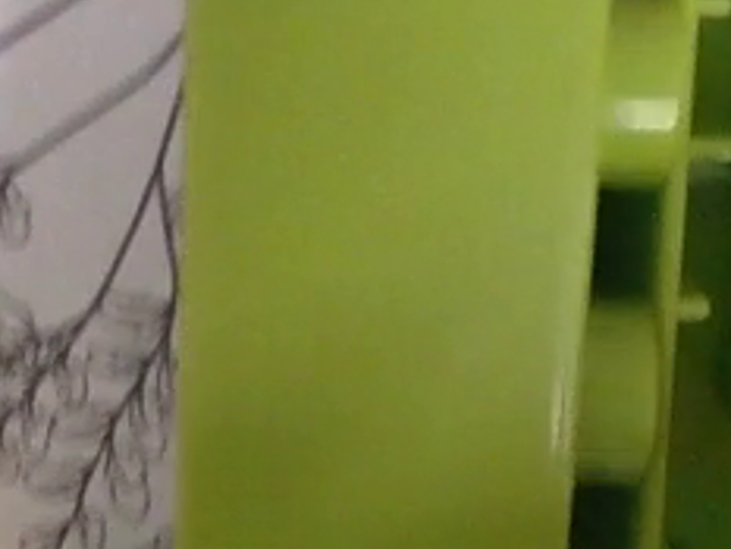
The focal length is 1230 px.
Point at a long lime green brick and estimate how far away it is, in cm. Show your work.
Position in the image: (393, 76)
Endpoints: (181, 446), (570, 451)
Size in pixels = √((570 - 181)² + (451 - 446)²) = 389 px
Real size ≈ 1.9 cm
Distance from the camera = focal length × real size / size in pixels = 1230 × 1.9 / 389 = 6.0 cm
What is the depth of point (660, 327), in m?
0.063
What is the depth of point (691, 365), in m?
0.082
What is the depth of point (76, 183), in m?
0.088
